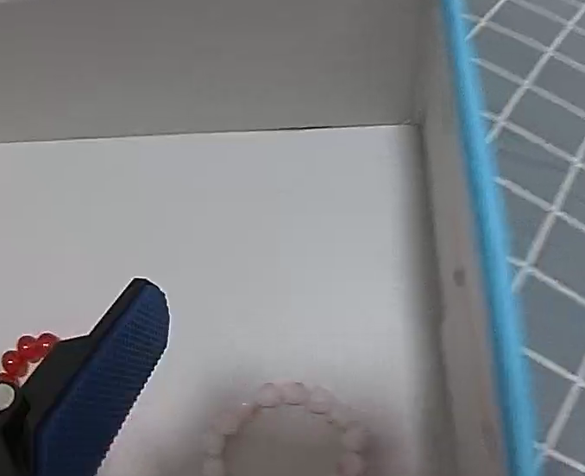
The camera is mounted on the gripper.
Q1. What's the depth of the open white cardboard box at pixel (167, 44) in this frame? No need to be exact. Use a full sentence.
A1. Along the camera's viewing axis, the open white cardboard box at pixel (167, 44) is 23 cm out.

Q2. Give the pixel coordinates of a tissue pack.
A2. I don't see the tissue pack anywhere in the frame.

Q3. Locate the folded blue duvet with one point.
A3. I can't see the folded blue duvet here.

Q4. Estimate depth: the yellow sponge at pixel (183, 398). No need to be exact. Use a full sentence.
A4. This image doesn't seem to have a yellow sponge in it.

